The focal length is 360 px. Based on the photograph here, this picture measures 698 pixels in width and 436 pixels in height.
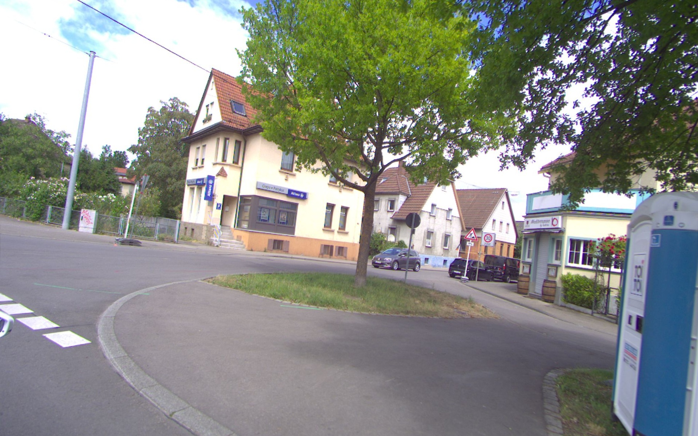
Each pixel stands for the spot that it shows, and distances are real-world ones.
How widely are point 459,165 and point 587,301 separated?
8.96 m

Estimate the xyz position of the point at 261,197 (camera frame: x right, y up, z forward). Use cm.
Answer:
(-568, 185, 2301)

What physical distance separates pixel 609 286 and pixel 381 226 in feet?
76.5

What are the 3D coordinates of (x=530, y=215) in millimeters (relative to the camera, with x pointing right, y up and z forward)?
(9156, 599, 18303)

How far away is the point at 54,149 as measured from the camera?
105ft

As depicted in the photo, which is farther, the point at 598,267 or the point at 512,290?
the point at 512,290

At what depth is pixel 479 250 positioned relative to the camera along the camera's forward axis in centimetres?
4218

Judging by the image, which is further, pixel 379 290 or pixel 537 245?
pixel 537 245

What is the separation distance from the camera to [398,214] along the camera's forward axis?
35.0 meters

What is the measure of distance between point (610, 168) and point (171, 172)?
152ft

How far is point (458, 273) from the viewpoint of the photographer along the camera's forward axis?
24.3 metres

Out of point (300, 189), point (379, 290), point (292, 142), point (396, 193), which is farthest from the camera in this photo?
point (396, 193)

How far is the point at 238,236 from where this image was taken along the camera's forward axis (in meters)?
23.7

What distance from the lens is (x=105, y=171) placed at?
64423mm

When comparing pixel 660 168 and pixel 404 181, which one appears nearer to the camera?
pixel 660 168

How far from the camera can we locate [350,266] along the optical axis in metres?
21.9

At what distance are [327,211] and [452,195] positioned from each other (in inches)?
632

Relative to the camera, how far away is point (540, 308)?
14.4 m

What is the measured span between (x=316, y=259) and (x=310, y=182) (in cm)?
546

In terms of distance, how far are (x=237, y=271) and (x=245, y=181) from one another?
13431 mm

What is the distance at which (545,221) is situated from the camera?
16.9 meters

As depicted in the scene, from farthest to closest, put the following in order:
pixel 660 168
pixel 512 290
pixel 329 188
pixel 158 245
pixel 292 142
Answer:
pixel 329 188 → pixel 512 290 → pixel 158 245 → pixel 292 142 → pixel 660 168

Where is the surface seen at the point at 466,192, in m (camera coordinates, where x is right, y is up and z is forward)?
(15.82, 4.56, 48.68)
